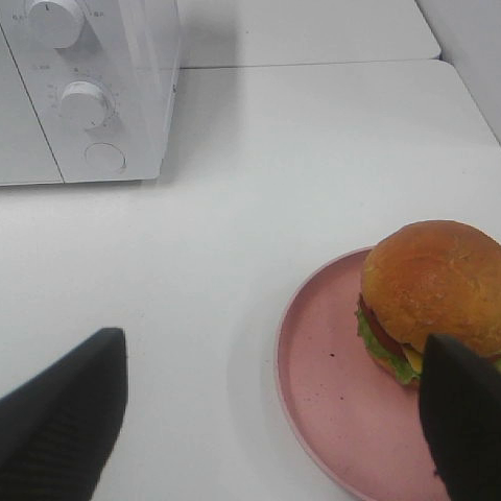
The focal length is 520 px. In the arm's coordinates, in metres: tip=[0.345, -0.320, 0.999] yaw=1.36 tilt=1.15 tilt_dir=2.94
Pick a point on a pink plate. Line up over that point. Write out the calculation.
Pink plate: at (352, 414)
Going straight down, the gripper lands: below the image
Gap right in the image ~ 0.052 m
Gap up in the image ~ 0.094 m
Image right, in the arm's axes = (cos(yaw), sin(yaw)) = (cos(1.36), sin(1.36)) = (0.209, 0.978)
Image up, in the arm's axes = (-sin(yaw), cos(yaw)) = (-0.978, 0.209)
Move = gap right * image right + gap up * image up = 0.052 * (0.209, 0.978) + 0.094 * (-0.978, 0.209) = (-0.081, 0.071) m
New position = tip + move = (0.345, -0.320) + (-0.081, 0.071) = (0.264, -0.249) m
Distance to move = sqrt((-0.081)**2 + 0.071**2) = 0.108 m
Lined up before moving (within 0.02 m)? 0.108 >= 0.02, so no
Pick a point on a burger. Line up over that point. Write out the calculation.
Burger: at (437, 277)
Going straight down, the gripper lands: below the image
Gap right in the image ~ 0.095 m
Gap up in the image ~ 0.130 m
Image right, in the arm's axes = (cos(yaw), sin(yaw)) = (cos(1.36), sin(1.36)) = (0.209, 0.978)
Image up, in the arm's axes = (-sin(yaw), cos(yaw)) = (-0.978, 0.209)
Move = gap right * image right + gap up * image up = 0.095 * (0.209, 0.978) + 0.130 * (-0.978, 0.209) = (-0.107, 0.120) m
New position = tip + move = (0.345, -0.320) + (-0.107, 0.120) = (0.238, -0.200) m
Distance to move = sqrt((-0.107)**2 + 0.120**2) = 0.161 m
Lined up before moving (within 0.02 m)? 0.161 >= 0.02, so no
